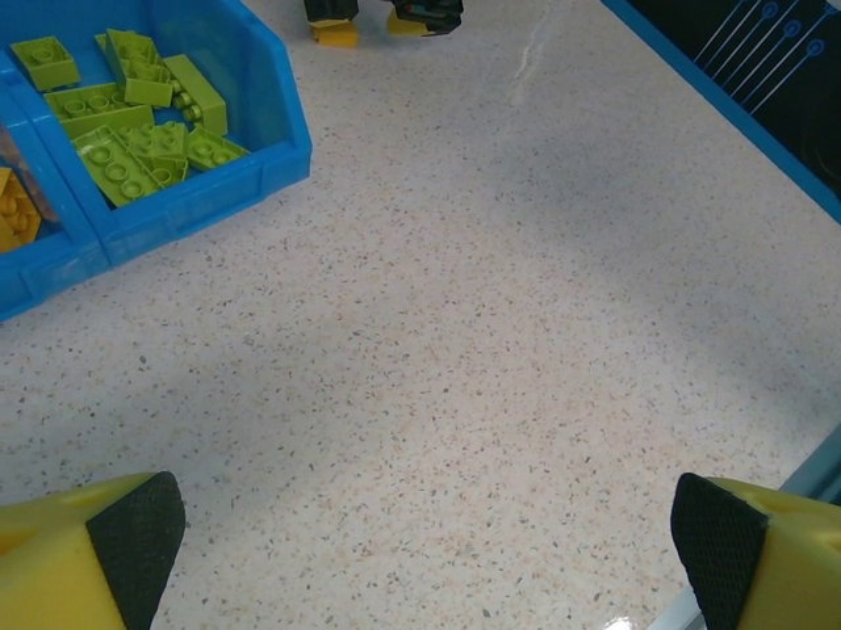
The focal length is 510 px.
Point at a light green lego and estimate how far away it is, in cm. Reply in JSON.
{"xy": [200, 104], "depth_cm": 38.8}
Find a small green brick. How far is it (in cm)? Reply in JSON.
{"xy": [208, 150], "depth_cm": 39.4}
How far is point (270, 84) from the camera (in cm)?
34.3
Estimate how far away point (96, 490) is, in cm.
8.0
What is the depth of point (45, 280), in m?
0.288
